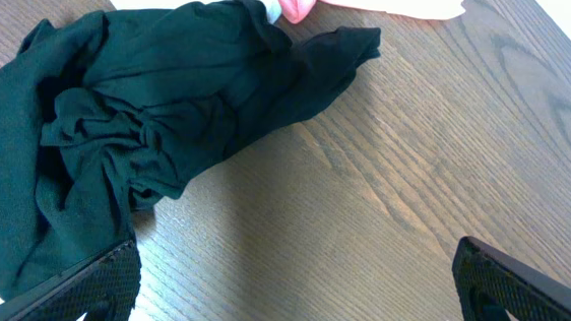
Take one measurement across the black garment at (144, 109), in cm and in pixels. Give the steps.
Real size ~ 12.0 cm
Edge pixels: (83, 17), (191, 178)
Size in pixels = sqrt((191 - 83)**2 + (178 - 17)**2) = 194 px
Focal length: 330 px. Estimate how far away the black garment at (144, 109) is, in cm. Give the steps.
Distance = focal length * real size / size in pixels = 330 * 12.0 / 194 = 20.4 cm
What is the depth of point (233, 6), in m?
0.213
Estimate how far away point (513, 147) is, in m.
0.373
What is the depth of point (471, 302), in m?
0.079
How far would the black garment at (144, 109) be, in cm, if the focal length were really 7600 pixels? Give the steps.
Distance = focal length * real size / size in pixels = 7600 * 12.0 / 194 = 470.1 cm
